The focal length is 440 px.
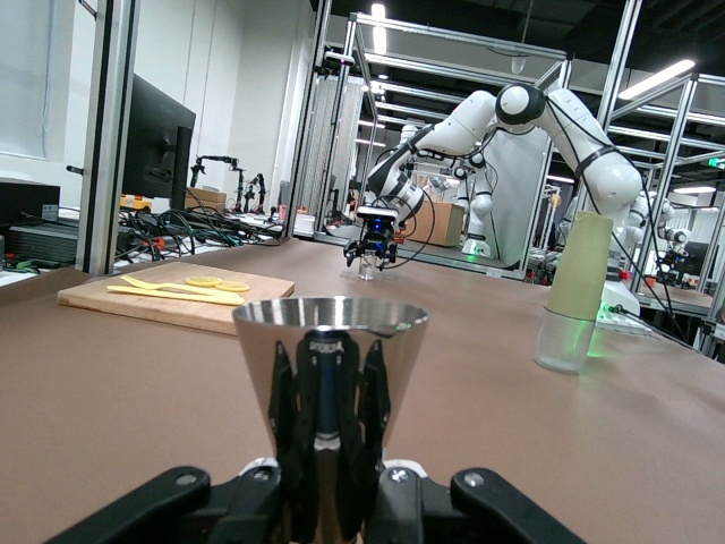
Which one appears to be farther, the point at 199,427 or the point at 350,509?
the point at 199,427

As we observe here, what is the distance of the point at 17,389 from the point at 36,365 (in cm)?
4.6

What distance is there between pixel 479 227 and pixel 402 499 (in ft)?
10.125

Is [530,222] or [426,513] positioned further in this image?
[530,222]

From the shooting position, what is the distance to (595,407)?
518 millimetres

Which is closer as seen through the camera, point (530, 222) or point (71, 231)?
point (71, 231)

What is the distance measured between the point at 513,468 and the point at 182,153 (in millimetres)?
1351

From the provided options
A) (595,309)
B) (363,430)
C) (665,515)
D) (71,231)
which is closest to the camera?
(363,430)

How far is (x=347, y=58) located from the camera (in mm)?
1693

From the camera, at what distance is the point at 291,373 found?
0.095 meters

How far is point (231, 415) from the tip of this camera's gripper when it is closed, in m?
0.223

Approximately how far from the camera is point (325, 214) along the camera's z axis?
8.391 feet

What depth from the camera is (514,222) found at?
2.842m

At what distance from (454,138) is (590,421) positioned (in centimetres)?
92.0

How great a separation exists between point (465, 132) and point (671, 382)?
798 millimetres

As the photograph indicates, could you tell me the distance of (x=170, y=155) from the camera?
4.681ft

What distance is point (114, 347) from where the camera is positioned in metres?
0.444

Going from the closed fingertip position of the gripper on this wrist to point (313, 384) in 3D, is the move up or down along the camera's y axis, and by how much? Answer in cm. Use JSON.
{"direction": "up", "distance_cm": 3.9}

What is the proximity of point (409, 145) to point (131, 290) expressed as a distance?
0.913 meters

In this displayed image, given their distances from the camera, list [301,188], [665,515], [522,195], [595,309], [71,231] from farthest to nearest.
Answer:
[522,195] > [301,188] > [71,231] > [595,309] > [665,515]

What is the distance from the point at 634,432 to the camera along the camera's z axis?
466 mm

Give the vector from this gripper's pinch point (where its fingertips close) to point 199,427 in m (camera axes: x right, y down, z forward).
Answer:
(-0.116, 0.052, 0.166)

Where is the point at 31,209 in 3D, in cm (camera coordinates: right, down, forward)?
(-57.8, -11.6, 74.8)

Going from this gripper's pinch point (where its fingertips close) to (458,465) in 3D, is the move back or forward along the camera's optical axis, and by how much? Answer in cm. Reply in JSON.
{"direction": "forward", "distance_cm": 17.9}

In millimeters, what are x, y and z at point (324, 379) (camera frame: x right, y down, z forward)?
(-9, 22, 94)

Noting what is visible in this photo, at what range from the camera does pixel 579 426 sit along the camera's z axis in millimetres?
457

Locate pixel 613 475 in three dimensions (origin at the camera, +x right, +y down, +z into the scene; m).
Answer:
(0.209, 0.168, 0.368)
